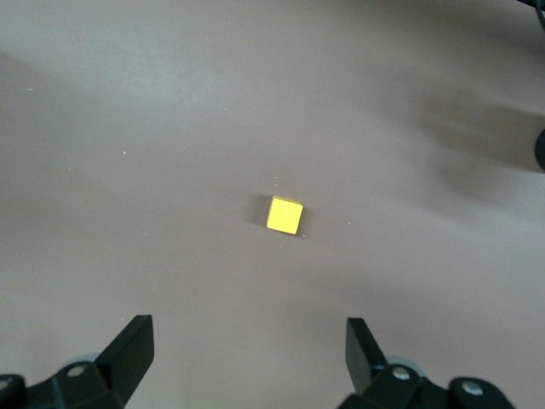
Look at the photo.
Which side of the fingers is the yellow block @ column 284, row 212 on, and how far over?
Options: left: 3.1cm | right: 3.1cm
right: 3.1cm

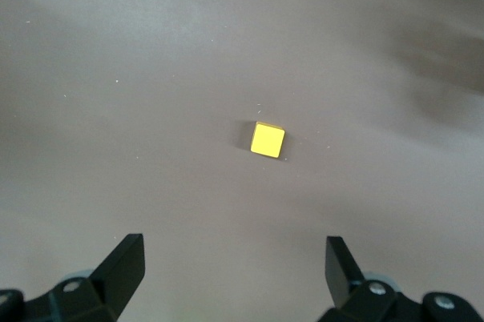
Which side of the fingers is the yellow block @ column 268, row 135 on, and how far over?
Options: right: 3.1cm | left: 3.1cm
right: 3.1cm

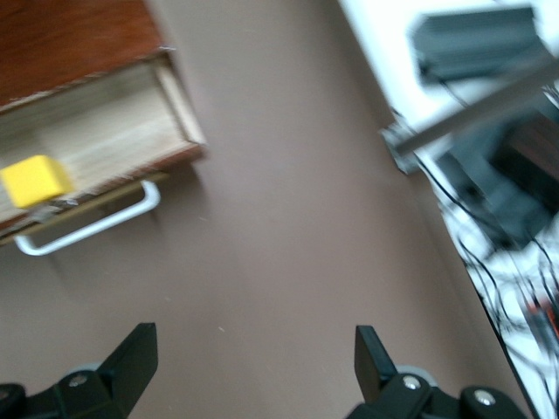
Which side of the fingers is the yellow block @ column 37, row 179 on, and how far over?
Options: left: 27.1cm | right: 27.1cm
left: 27.1cm

